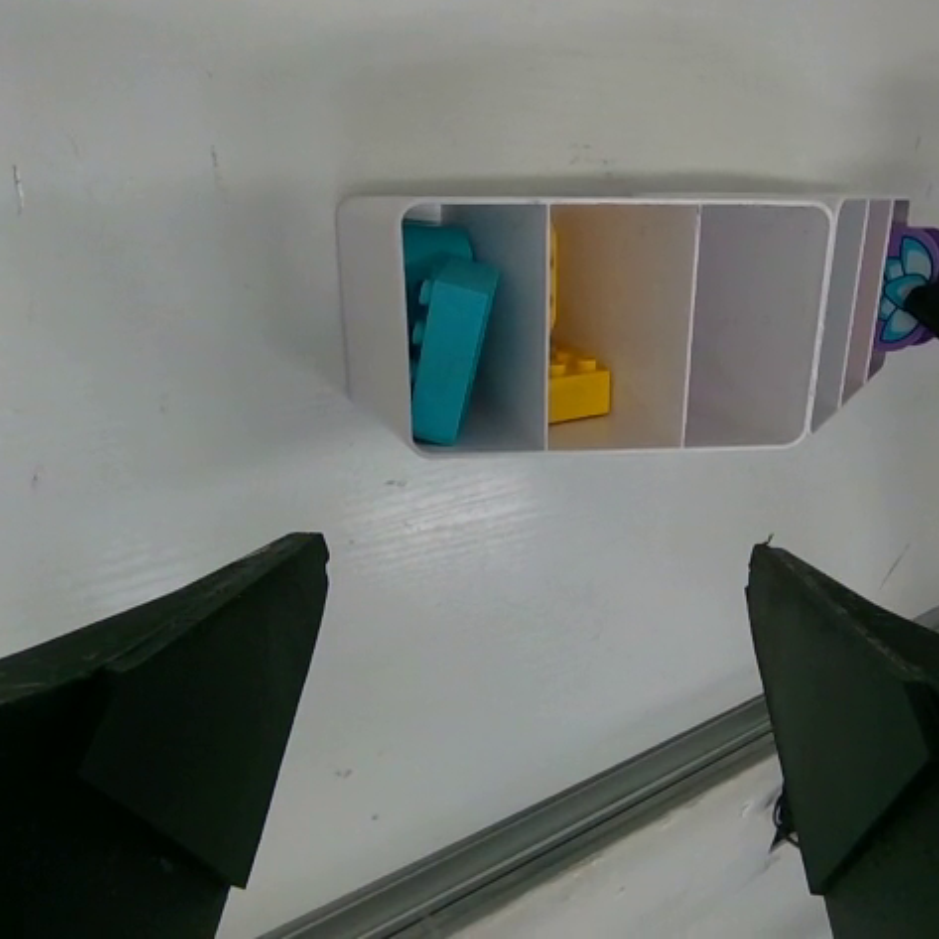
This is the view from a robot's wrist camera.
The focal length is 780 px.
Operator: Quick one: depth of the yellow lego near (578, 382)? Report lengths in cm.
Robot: Somewhere near 33.1 centimetres.
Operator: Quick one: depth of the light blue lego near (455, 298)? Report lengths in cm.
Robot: Somewhere near 27.4 centimetres.
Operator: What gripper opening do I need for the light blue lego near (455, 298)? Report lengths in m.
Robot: Around 0.026 metres, I'd say.
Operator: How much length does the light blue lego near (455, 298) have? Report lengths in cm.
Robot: Maybe 6.8 centimetres.
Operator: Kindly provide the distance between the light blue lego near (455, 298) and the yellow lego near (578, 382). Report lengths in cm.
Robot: Roughly 7.6 centimetres.
